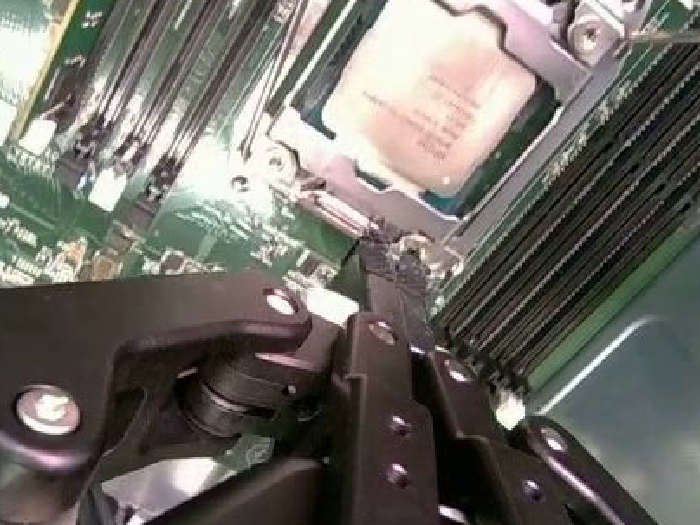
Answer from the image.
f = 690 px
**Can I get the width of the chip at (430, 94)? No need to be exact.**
around 4 cm

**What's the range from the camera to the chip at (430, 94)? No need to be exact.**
around 17 cm

